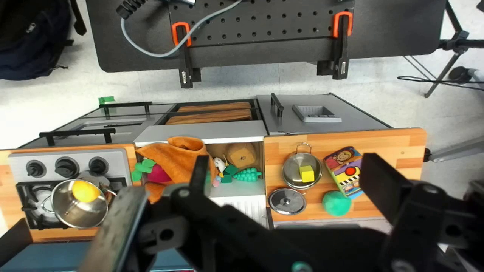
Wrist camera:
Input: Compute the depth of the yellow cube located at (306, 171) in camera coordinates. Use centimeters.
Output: 69.7 centimeters.
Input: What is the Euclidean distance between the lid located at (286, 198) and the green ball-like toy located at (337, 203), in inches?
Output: 5.1 inches.
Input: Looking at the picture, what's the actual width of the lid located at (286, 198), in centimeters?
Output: 9.8 centimeters.
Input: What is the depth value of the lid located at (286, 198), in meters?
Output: 0.740 meters.
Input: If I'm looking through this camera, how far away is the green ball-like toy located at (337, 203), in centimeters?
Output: 68.7 centimeters.
